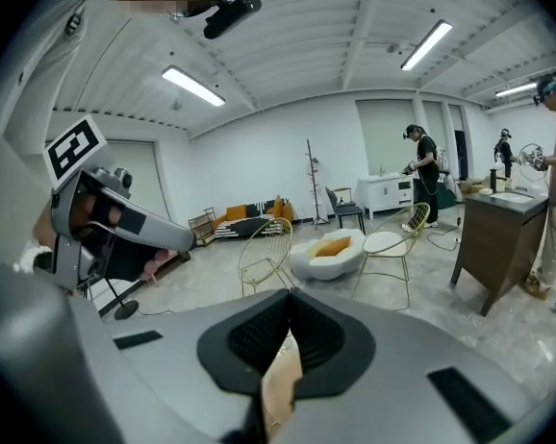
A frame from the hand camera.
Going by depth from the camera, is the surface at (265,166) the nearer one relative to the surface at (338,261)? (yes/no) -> No.
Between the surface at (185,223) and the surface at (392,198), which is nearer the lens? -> surface at (392,198)
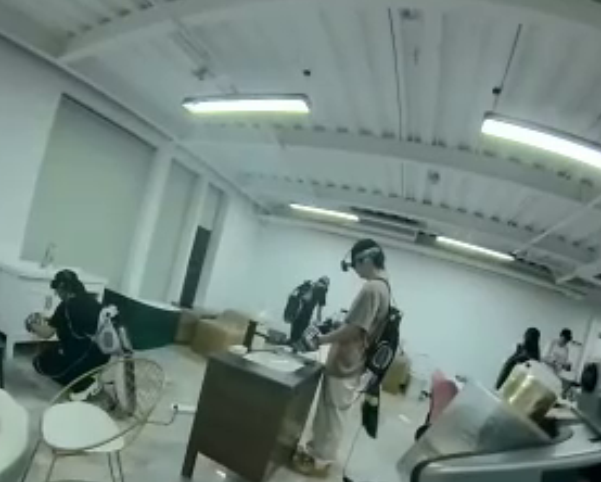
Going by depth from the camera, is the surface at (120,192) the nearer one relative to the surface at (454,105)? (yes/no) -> No.
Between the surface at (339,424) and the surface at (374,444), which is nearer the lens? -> surface at (339,424)
